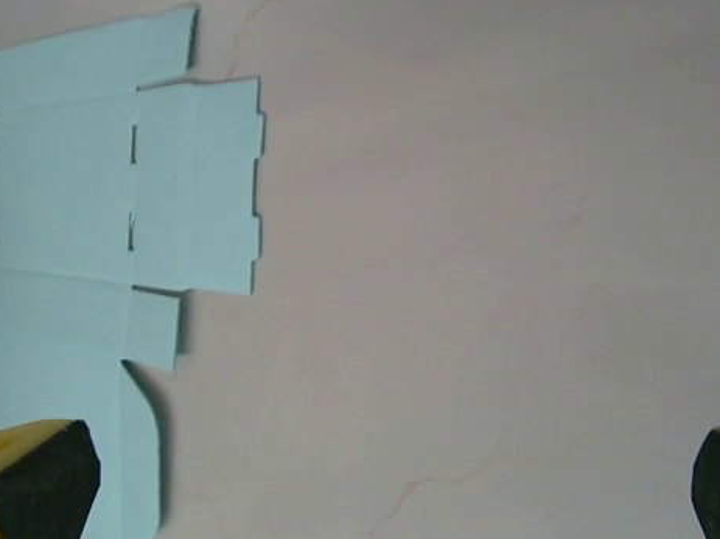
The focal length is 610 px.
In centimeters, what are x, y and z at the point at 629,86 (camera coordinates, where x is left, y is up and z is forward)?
(-8.3, 5.7, 18.2)

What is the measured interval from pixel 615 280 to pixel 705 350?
3.2 cm

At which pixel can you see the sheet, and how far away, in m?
(94, 194), 0.342 m

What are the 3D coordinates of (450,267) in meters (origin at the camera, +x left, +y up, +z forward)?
(-0.033, 0.001, 0.220)

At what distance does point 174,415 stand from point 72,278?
0.359ft

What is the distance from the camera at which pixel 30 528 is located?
83 mm

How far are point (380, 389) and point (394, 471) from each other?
0.103ft

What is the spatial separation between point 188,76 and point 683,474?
0.864 ft

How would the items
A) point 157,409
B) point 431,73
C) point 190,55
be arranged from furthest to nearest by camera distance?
point 157,409, point 190,55, point 431,73

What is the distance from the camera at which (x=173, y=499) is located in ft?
1.026

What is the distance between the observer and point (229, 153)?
281 mm

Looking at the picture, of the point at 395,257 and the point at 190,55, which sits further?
the point at 190,55

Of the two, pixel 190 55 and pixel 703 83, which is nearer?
pixel 703 83

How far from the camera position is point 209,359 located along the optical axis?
0.294m

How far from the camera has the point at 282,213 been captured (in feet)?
0.868

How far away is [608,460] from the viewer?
19.2 centimetres

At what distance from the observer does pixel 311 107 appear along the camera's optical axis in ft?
0.829

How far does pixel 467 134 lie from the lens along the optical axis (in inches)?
8.41
